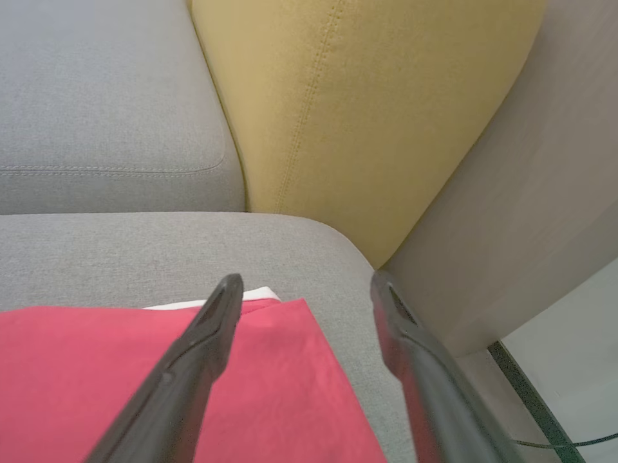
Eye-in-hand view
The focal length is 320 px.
is pixel (2, 400) behind pixel (591, 416) depth-wise No
Work out how far pixel (234, 140) is from the camera's viewpoint. Around 52.9 cm.
I need the depth offset of pixel (604, 266) relative to pixel (559, 125), please. by 13.7 cm
Depth reading at pixel (589, 168)? I'd say 35.8 cm.
Looking at this photo, what's the depth of pixel (326, 183)? Roughly 43.2 cm.
Please estimate how far pixel (326, 183) lies from pixel (591, 416). About 62.4 cm apart.
Say how far pixel (604, 266) is from pixel (589, 168). It's about 27.1 cm.
